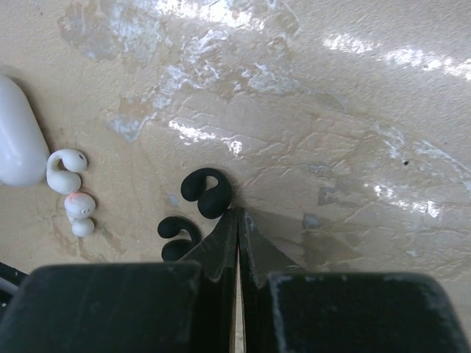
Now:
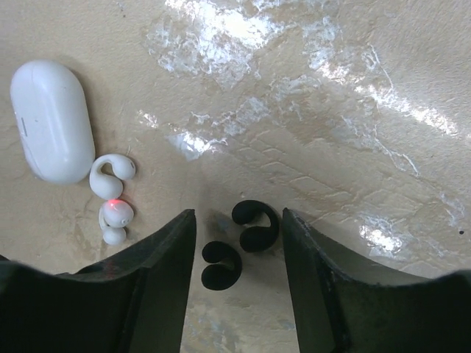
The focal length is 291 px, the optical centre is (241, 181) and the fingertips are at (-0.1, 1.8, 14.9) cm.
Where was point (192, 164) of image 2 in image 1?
[134, 145]
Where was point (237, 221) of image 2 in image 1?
[184, 194]
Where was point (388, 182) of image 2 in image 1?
[318, 124]
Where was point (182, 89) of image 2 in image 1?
[107, 73]
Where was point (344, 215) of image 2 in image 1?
[283, 168]
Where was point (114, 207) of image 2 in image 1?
[72, 200]
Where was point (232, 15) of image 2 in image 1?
out of view
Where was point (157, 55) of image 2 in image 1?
[78, 45]
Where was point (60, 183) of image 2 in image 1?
[22, 186]
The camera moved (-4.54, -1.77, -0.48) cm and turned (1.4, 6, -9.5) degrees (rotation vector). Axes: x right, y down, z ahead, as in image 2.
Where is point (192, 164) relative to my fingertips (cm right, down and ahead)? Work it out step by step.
In image 1: (134, 145)
Lens distortion: small
With the camera's turn undone = (134, 145) rotated by (-1.4, -6, 9.5) degrees = (106, 130)
Disparity in x = 106 - 192 = -86 px
Pixels from centre = 106 - 241 = -135 px
Depth = (focal length * move right - pixels from centre * move ahead) / disparity = (291 * (-4.54) - (-135) * (-0.48)) / (-86) = (-1321.14 - 64.8) / (-86) = -1385.94 / (-86) = 16.1 cm
Right of the camera = (x - centre x) * depth / focal length = (192 - 241) * 16.1 / 291 = -2.7 cm
Down from the camera = (y - centre y) * depth / focal length = (164 - 181) * 16.1 / 291 = -0.9 cm
From the fingertips = (right, down, depth) - fingertips = (-2.7, -0.9, 16.1) - (-0.1, 1.8, 14.9) = (-2.6, -2.7, 1.2) cm
Between the fingers? no
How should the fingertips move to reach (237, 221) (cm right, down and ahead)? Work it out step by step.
In image 1: (184, 194)
Lens distortion: small
With the camera's turn undone = (184, 194) rotated by (-1.4, -6, 9.5) degrees = (150, 189)
Disparity in x = 150 - 237 = -87 px
Pixels from centre = 150 - 241 = -91 px
Depth = (focal length * move right - pixels from centre * move ahead) / disparity = (291 * (-4.54) - (-91) * (-0.48)) / (-87) = (-1321.14 - 43.68) / (-87) = -1364.82 / (-87) = 15.7 cm
Right of the camera = (x - centre x) * depth / focal length = (237 - 241) * 15.7 / 291 = -0.2 cm
Down from the camera = (y - centre y) * depth / focal length = (221 - 181) * 15.7 / 291 = 2.2 cm
From the fingertips = (right, down, depth) - fingertips = (-0.2, 2.2, 15.7) - (-0.1, 1.8, 14.9) = (-0.1, 0.4, 0.8) cm
Between the fingers? yes
